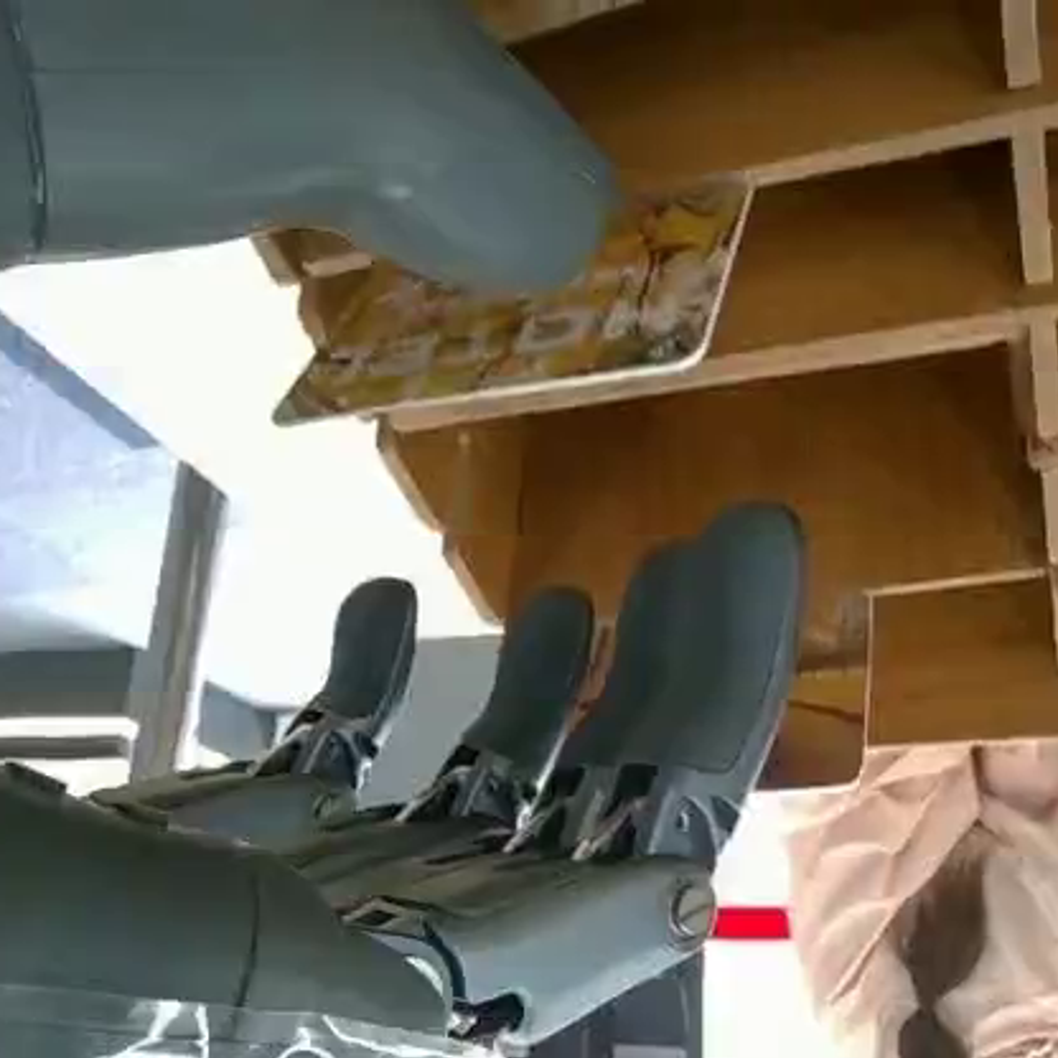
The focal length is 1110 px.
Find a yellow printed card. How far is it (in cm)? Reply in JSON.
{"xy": [535, 316], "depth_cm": 13.3}
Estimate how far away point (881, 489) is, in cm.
20.2
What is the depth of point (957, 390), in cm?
20.4
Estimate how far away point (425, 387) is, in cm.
12.9
